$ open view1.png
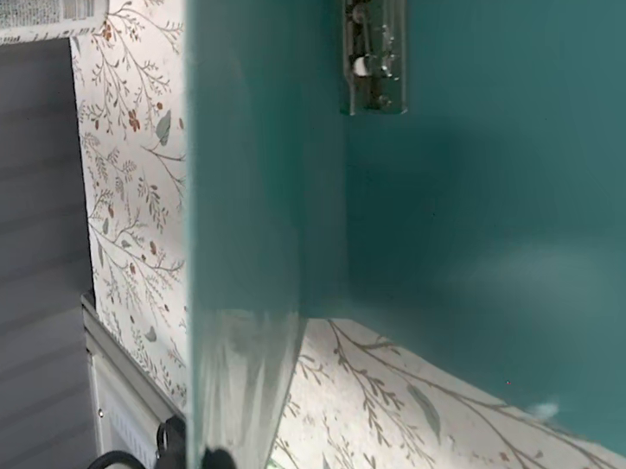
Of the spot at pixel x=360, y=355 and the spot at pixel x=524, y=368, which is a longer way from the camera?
I'd go with the spot at pixel x=360, y=355.
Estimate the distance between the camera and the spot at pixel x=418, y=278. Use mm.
The camera is 284 mm from the spot at pixel x=418, y=278.
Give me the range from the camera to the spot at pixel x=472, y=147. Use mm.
Its depth is about 242 mm.
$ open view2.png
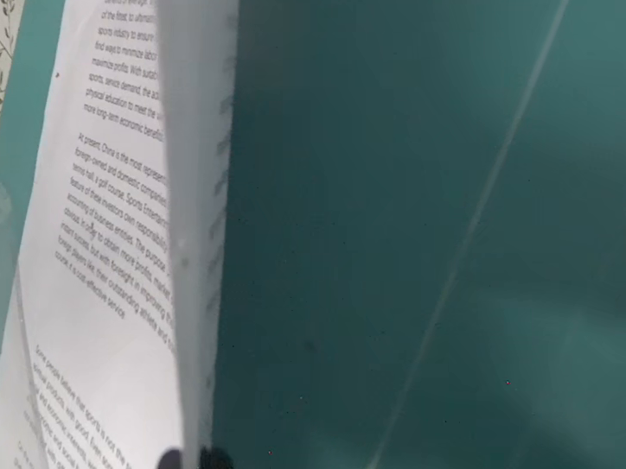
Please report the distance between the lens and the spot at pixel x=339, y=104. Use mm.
The spot at pixel x=339, y=104 sits about 131 mm away.
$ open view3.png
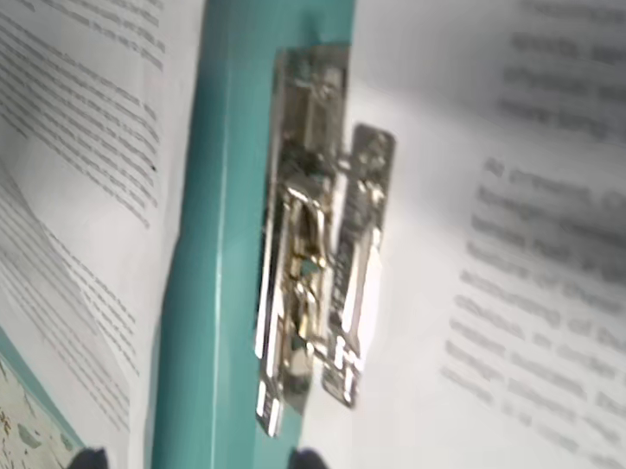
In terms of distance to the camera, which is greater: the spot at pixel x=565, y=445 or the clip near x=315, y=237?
The clip near x=315, y=237, it's more distant.
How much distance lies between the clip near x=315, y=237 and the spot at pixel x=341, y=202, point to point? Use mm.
About 13 mm, straight-line.
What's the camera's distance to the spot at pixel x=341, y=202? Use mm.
Roughly 141 mm.
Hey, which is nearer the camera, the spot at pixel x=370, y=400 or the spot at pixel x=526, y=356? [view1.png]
The closer one is the spot at pixel x=526, y=356.
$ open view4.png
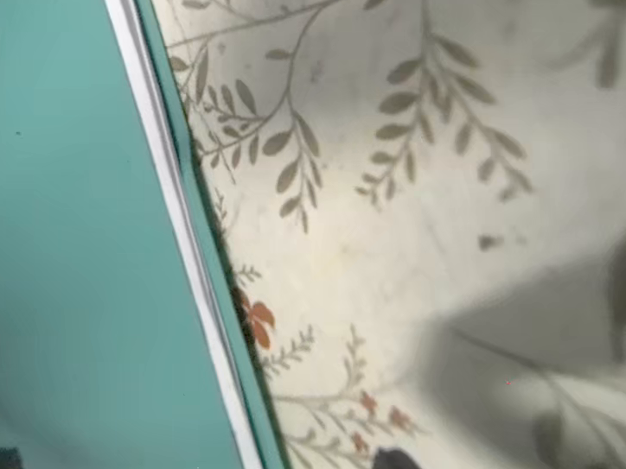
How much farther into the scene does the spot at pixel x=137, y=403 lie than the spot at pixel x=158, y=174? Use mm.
My estimate is 41 mm.
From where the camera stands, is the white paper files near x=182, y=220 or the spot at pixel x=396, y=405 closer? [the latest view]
That would be the spot at pixel x=396, y=405.
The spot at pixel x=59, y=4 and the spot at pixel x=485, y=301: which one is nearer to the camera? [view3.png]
That's the spot at pixel x=485, y=301.
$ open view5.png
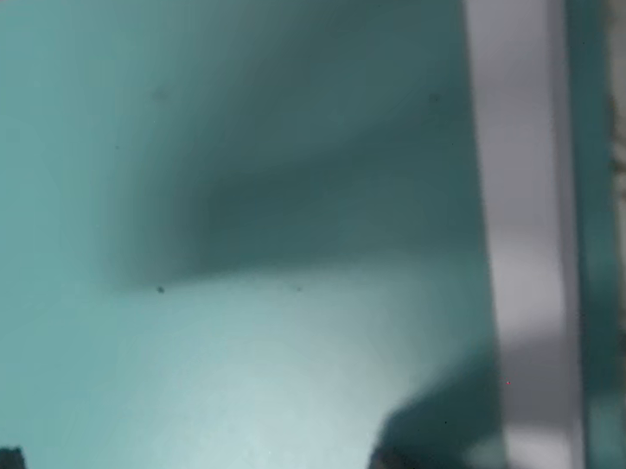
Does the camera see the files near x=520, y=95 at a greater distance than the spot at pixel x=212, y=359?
nope
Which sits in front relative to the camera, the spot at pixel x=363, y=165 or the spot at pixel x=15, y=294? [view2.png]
The spot at pixel x=363, y=165 is closer to the camera.
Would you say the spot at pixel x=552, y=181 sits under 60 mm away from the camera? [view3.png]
nope
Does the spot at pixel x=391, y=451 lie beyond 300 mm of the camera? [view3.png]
nope
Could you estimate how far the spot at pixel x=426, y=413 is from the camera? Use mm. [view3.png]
The depth is 146 mm.
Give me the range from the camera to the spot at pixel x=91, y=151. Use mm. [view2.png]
Somewhere near 198 mm.
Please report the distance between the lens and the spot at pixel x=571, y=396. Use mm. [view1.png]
Roughly 249 mm.
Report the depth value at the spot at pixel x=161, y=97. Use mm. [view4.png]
131 mm.
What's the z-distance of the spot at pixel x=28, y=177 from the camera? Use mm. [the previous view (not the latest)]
183 mm.
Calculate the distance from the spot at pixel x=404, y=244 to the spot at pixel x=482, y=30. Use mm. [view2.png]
Around 40 mm, point to point.
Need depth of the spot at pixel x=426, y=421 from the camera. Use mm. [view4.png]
Somewhere near 114 mm.
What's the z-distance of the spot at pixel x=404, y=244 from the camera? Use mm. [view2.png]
The spot at pixel x=404, y=244 sits about 121 mm away.
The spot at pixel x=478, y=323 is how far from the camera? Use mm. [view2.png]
About 112 mm.
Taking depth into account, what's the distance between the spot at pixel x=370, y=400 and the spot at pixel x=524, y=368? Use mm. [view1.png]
The distance is about 101 mm.
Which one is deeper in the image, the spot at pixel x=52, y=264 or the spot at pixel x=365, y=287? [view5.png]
The spot at pixel x=52, y=264 is further away.
